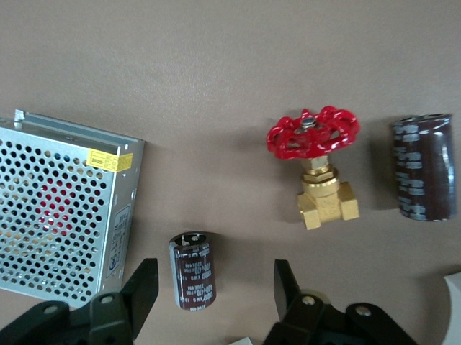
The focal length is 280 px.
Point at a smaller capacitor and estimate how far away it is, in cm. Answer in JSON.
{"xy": [192, 270], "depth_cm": 18.5}
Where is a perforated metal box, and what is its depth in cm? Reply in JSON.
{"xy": [61, 208], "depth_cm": 17.5}
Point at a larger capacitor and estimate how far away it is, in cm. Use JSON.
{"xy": [423, 166], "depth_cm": 16.4}
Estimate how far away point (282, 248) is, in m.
0.206
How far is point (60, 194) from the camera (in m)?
0.170
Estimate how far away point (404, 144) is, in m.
0.169
